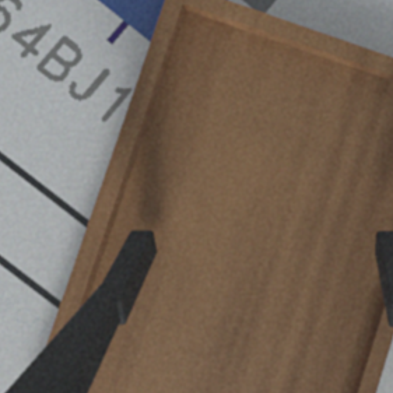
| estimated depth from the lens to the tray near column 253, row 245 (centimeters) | 15.9 |
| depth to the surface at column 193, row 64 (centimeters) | 15.6 |
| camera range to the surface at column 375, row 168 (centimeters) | 15.1 |
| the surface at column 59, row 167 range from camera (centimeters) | 16.8 |
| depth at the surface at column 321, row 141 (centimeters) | 15.2 |
